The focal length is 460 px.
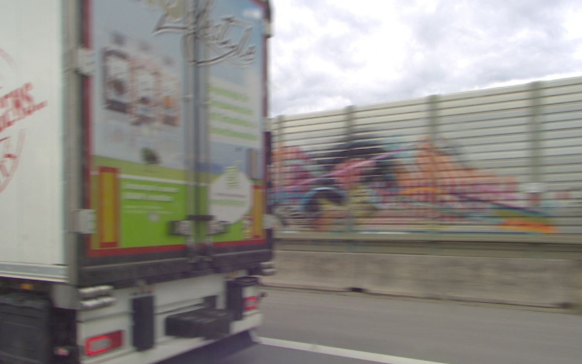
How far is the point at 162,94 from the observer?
2688mm

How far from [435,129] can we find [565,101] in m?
2.47

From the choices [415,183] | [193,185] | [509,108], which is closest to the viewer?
[193,185]

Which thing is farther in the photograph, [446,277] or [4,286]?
[446,277]

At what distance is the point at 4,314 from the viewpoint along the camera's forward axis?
3.69 meters

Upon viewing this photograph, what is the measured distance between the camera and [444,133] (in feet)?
35.1

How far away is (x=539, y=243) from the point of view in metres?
9.49

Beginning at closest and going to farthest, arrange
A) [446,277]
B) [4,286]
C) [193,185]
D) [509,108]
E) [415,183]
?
[193,185] < [4,286] < [446,277] < [509,108] < [415,183]

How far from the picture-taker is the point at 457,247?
1031 cm

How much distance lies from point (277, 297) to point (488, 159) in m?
7.79

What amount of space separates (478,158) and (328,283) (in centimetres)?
412

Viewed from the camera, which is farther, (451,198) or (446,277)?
(451,198)

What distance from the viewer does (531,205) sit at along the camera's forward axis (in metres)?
9.74

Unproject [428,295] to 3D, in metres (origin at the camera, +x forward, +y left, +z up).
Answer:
(9.00, -2.64, -2.13)

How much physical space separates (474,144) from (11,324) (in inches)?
369

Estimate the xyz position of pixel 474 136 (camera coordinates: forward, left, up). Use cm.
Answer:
(1042, -395, 92)

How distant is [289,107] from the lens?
3.98 metres

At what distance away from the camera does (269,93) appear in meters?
3.62

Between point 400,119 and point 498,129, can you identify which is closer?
point 498,129

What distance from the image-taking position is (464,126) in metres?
10.5

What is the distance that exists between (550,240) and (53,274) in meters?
9.39

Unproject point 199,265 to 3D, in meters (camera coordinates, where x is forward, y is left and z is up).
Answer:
(2.67, 0.54, -0.47)

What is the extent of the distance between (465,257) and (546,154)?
8.34 feet
